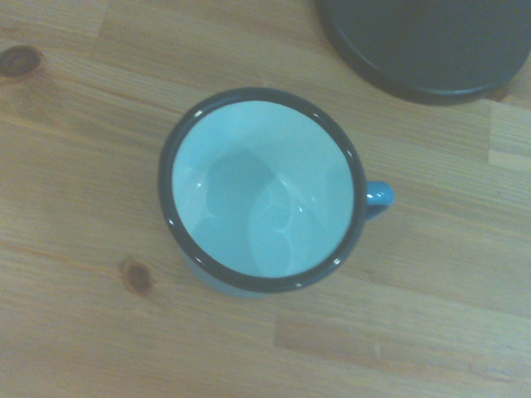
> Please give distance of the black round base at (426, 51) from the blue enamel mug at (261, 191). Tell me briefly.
Straight line: 14.6 cm.
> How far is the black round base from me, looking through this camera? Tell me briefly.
Around 32.5 cm.
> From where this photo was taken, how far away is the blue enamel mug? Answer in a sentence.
It's 28.4 cm away.
